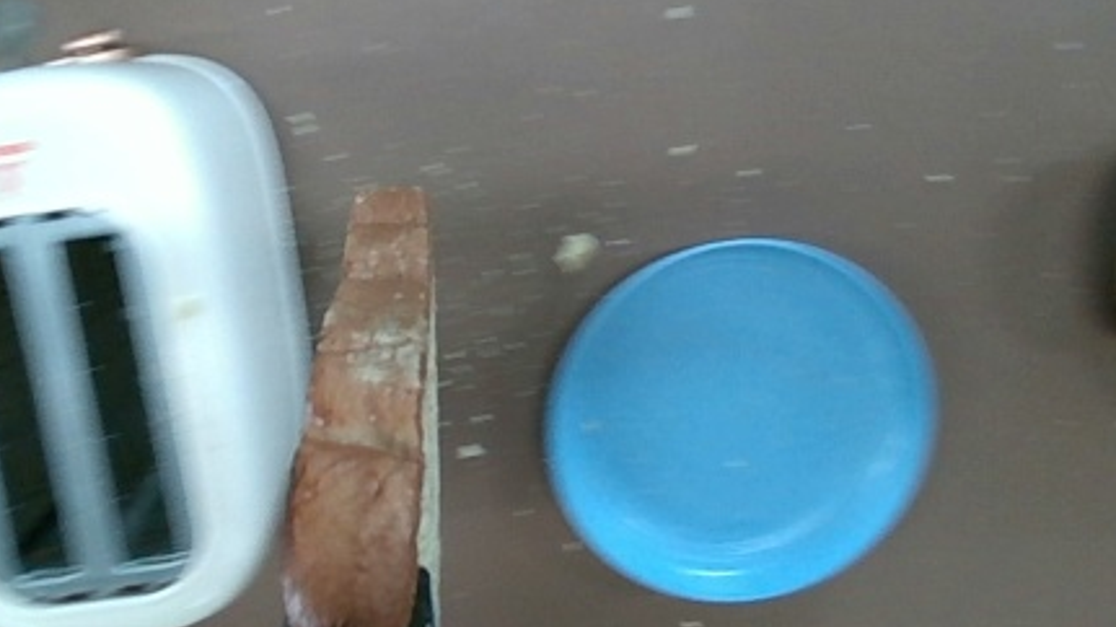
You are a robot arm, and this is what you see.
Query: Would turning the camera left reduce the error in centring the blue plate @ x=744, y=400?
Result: no
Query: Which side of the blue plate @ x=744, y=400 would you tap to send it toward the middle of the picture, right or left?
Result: right
